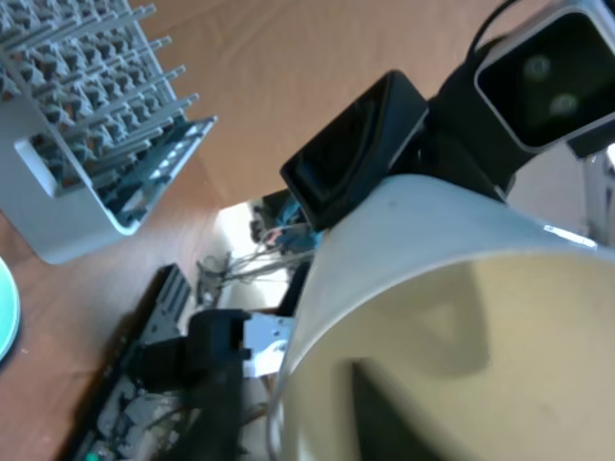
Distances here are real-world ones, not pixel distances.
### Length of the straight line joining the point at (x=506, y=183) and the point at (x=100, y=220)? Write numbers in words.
three hundred seventy-nine millimetres

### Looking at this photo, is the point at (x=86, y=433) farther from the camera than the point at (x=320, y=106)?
no

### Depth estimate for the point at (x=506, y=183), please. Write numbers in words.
one hundred eighty-two millimetres

